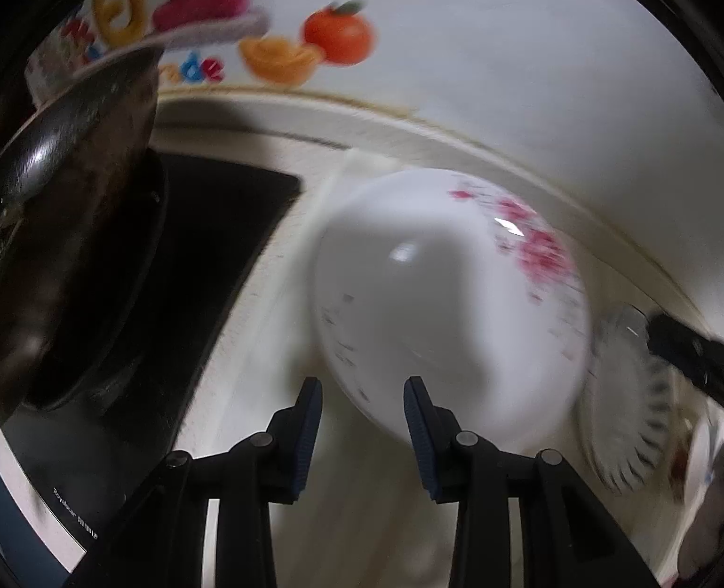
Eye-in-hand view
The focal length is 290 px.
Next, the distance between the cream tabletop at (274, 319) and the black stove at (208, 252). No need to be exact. Around 3 inches.
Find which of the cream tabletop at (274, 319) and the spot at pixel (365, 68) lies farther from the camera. The spot at pixel (365, 68).
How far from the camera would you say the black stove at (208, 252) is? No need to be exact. Around 8 inches.
